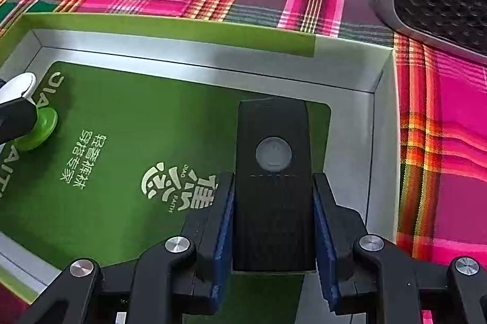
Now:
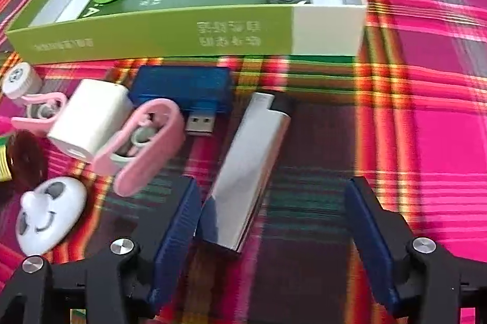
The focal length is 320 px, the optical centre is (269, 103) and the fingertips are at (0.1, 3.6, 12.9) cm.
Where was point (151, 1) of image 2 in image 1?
[75, 175]
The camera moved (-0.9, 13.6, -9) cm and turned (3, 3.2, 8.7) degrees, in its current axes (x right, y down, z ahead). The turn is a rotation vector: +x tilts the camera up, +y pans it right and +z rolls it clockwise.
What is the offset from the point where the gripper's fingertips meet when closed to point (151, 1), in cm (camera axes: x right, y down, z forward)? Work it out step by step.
Same point in image 1: (75, 175)
Lens distortion: too large to triangulate
Depth ~ 22.1 cm
Right of the camera ~ -9.0 cm
Down from the camera ~ -7.8 cm
Offset = (right, down, depth) - fingertips = (-9.0, -7.8, 22.1) - (0.1, 3.6, 12.9) = (-9.1, -11.4, 9.2) cm
Between the fingers? no
